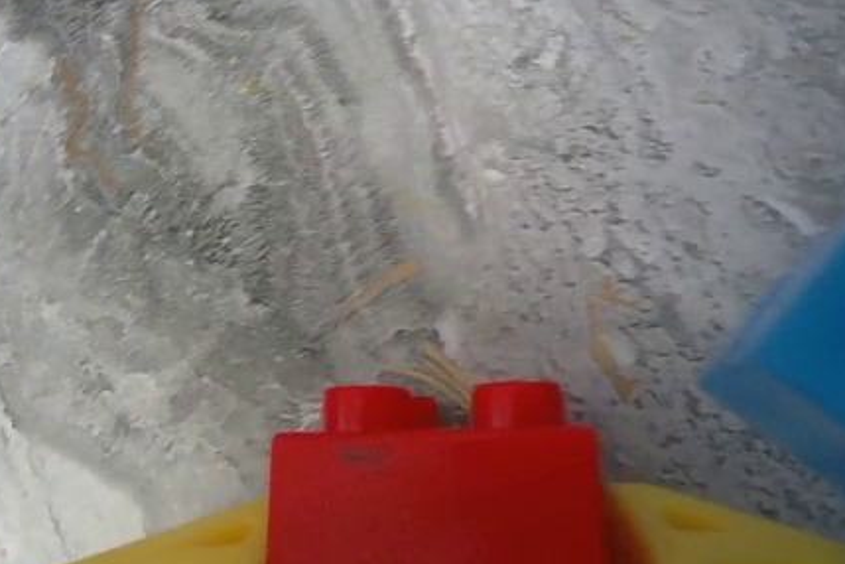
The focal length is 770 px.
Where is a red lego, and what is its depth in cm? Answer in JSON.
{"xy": [438, 557], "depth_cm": 7.0}
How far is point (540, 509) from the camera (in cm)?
7.1
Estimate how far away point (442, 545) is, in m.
0.070
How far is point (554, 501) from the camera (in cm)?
7.1
